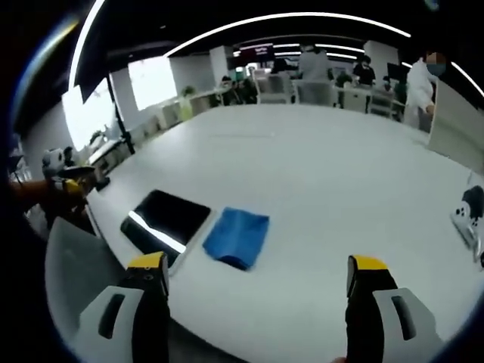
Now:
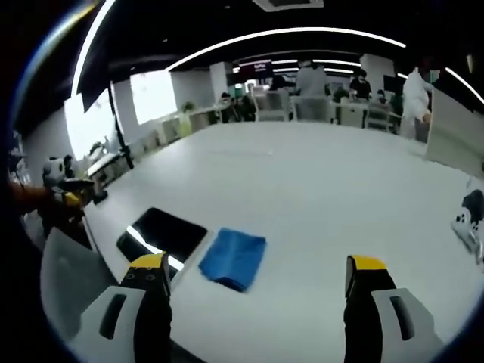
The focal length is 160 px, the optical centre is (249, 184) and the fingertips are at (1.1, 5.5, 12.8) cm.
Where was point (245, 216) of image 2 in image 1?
[248, 196]
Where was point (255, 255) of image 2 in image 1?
[259, 234]
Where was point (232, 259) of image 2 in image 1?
[236, 237]
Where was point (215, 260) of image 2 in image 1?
[219, 239]
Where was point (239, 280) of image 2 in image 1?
[243, 258]
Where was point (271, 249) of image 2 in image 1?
[274, 229]
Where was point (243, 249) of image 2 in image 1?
[247, 227]
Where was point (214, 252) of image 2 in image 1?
[218, 232]
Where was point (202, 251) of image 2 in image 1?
[205, 231]
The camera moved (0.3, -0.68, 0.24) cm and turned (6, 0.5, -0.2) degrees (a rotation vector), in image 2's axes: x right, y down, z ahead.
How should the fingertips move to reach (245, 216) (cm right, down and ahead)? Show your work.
Match in image 1: (248, 196)
Lens distortion: small
Without the rotation = (248, 196) rotated by (-6, -0.5, 0.2) degrees = (247, 213)
Shift in y = 213 - 216 = -3 px, too small to triangulate
Depth ≈ 33.0 cm
Right of the camera = (x - centre x) · depth / focal length = (245 - 249) · 33.0 / 160 = -0.8 cm
Down from the camera = (y - centre y) · depth / focal length = (216 - 184) · 33.0 / 160 = 6.6 cm
From the fingertips = (right, down, depth) - fingertips = (-0.8, 6.6, 33.0) - (1.1, 5.5, 12.8) = (-1.9, 1.1, 20.2) cm
Between the fingers? no
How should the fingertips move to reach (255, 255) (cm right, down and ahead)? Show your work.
Match in image 1: (259, 234)
Lens distortion: small
Without the rotation = (259, 234) rotated by (-6, -0.5, 0.2) degrees = (258, 253)
Shift in x = 258 - 255 = 3 px, too small to triangulate
Depth ≈ 23.1 cm
Right of the camera ≈ 1.0 cm
Down from the camera ≈ 11.0 cm
From the fingertips = (right, down, depth) - fingertips = (1.0, 11.0, 23.1) - (1.1, 5.5, 12.8) = (-0.1, 5.5, 10.3) cm
Between the fingers? no
